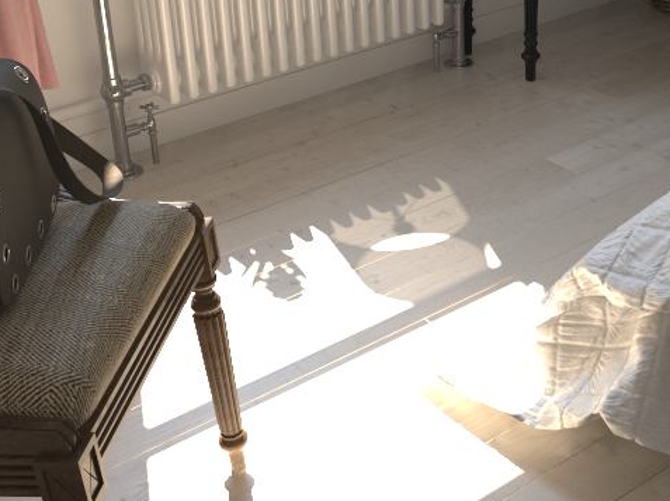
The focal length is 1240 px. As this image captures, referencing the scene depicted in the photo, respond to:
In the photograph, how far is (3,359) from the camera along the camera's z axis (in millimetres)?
1382

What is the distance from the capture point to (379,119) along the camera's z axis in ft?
9.98

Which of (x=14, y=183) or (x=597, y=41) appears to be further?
(x=597, y=41)

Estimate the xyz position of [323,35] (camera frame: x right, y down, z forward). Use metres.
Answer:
(-0.03, -0.52, 2.98)

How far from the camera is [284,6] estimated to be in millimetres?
2903

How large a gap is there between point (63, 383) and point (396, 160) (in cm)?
158

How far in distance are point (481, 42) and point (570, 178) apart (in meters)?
0.88

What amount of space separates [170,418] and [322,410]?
0.80ft

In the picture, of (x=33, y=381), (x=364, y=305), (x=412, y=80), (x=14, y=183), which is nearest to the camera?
(x=33, y=381)

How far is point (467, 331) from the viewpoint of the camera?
87.4 inches

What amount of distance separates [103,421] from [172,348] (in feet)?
2.75

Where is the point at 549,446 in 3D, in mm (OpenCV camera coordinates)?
(333, 304, 1932)

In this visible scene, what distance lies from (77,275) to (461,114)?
168 centimetres

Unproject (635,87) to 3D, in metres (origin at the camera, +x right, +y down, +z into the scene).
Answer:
(0.78, -0.42, 3.13)

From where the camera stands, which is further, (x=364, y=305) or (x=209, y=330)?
(x=364, y=305)

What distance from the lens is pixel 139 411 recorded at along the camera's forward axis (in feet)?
6.87

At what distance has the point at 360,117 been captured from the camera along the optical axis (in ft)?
10.1

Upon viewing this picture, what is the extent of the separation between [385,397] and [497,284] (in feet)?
1.30

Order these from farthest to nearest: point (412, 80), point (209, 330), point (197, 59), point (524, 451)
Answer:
point (412, 80) > point (197, 59) > point (524, 451) > point (209, 330)

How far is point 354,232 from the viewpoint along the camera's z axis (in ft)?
8.40

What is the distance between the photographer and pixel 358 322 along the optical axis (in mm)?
2273

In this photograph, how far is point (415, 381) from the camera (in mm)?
2105

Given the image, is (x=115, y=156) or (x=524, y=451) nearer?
(x=524, y=451)
